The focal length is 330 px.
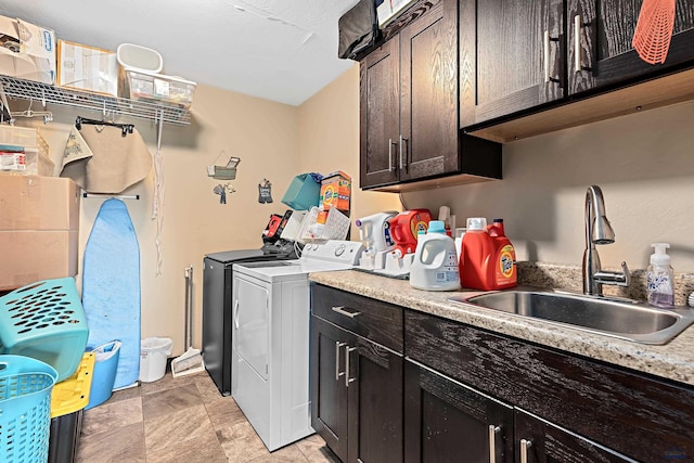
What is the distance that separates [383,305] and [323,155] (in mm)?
1970

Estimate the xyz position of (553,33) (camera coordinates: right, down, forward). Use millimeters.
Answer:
(653, -627, 1046)

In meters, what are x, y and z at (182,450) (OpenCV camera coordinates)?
(-0.85, 1.14, 1.72)

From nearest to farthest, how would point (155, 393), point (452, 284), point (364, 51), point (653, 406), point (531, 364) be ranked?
point (653, 406) → point (531, 364) → point (452, 284) → point (364, 51) → point (155, 393)

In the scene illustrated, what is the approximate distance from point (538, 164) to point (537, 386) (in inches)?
39.5

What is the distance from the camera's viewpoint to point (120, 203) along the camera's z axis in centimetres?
255

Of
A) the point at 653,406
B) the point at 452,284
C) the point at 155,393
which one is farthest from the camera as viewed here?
the point at 155,393

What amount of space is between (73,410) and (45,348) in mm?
327

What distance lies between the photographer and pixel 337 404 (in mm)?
1520

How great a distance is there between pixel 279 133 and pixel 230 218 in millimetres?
965

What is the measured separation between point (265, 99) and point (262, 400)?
260cm

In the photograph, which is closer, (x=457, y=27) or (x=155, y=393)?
(x=457, y=27)

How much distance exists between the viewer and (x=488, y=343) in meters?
0.90

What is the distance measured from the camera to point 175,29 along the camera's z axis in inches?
82.3

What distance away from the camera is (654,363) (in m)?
0.61

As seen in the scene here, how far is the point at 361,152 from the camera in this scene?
192cm

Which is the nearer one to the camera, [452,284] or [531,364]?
[531,364]

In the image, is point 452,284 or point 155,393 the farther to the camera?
point 155,393

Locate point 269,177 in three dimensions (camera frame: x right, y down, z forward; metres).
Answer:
(-0.75, -0.52, 3.20)

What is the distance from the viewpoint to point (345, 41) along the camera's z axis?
1.92 m

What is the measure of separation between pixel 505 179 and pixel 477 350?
938mm

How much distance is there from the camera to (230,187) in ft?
9.80

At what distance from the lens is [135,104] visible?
237 cm
